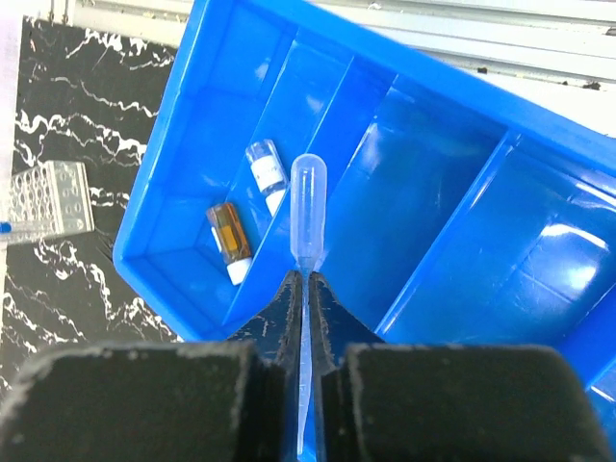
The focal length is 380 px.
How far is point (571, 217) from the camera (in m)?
0.199
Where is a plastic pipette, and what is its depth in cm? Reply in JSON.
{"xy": [309, 170], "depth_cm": 13.2}
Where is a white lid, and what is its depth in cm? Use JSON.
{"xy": [236, 271], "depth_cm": 28.8}
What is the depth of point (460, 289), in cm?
23.0
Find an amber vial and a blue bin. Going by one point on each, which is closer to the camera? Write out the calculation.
Amber vial: at (227, 231), depth ≈ 29.3 cm
Blue bin: at (422, 144), depth ≈ 23.1 cm
Depths: 23.1 < 29.3
Answer: blue bin
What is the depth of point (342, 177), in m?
0.259
